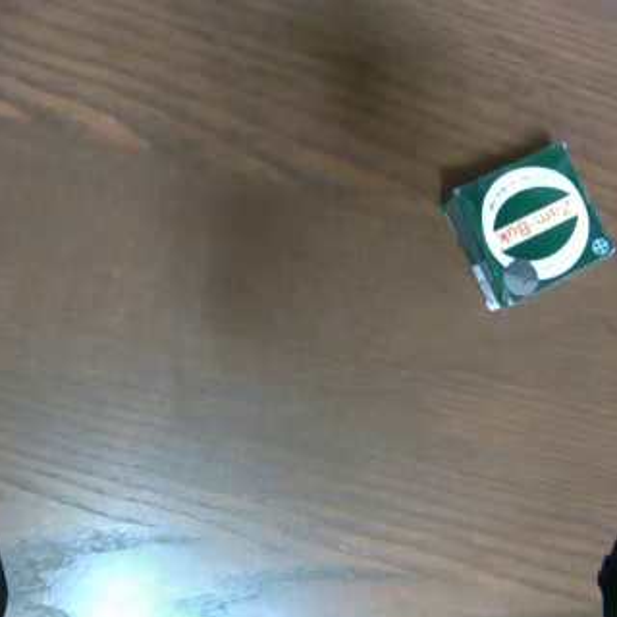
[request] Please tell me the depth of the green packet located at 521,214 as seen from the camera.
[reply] Estimated at 0.306 m.
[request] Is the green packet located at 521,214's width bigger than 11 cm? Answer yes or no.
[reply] no
